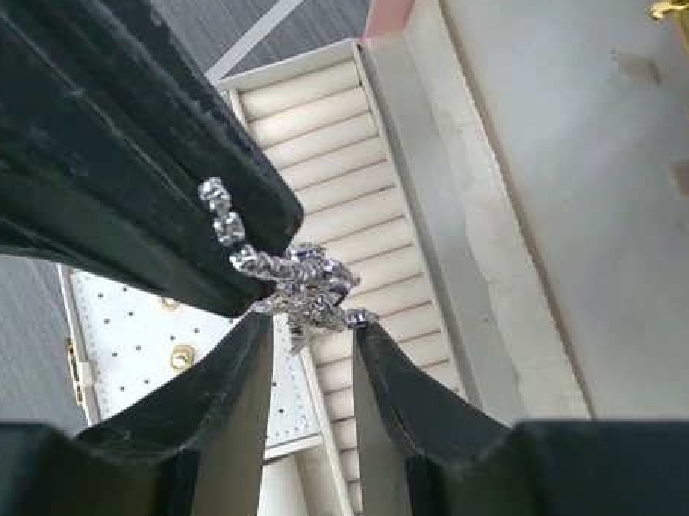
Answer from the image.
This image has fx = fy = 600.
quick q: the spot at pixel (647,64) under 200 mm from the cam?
yes
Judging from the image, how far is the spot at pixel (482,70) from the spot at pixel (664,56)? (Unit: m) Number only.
0.099
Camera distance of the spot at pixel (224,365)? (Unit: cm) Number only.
10.5
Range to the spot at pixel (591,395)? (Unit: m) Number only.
0.201
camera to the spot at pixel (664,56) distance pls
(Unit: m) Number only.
0.123
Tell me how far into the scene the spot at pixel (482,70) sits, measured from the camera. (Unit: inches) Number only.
8.6
